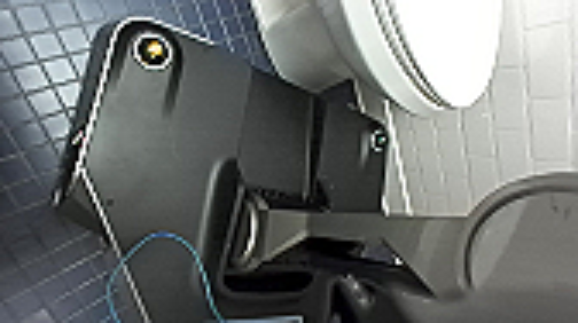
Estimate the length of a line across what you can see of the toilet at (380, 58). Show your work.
Physical size ~ 52.4 cm
Endpoints: (273, 58), (493, 58)
Size in pixels = 493 - 273 = 220 px
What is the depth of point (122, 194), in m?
0.438
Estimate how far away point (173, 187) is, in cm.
47.9
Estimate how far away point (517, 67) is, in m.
0.699
